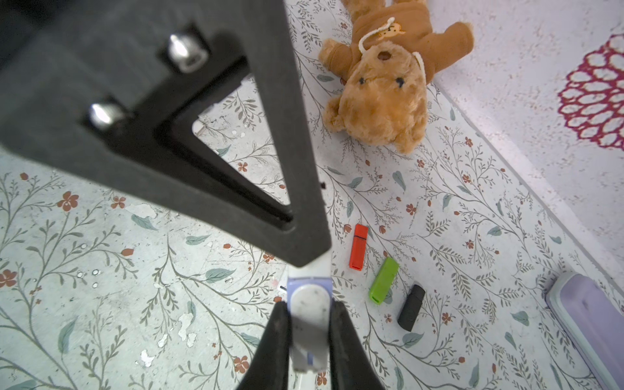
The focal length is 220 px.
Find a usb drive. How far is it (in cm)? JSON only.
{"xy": [308, 324], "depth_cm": 8.6}
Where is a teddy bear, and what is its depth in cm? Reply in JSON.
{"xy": [388, 84], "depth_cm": 27.0}
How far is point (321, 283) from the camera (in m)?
0.085
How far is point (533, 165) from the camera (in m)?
0.426
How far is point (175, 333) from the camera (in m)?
0.223
